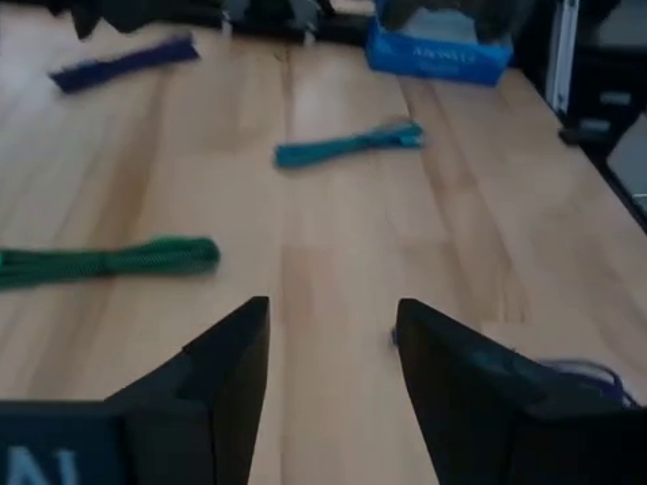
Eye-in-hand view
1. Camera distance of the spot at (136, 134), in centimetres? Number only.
40.1
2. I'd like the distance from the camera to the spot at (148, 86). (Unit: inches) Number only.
18.1
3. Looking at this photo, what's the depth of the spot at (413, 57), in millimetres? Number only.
563
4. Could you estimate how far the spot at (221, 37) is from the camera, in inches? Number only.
22.4
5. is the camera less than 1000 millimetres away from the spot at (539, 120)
yes
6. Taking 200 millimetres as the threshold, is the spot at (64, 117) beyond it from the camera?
yes
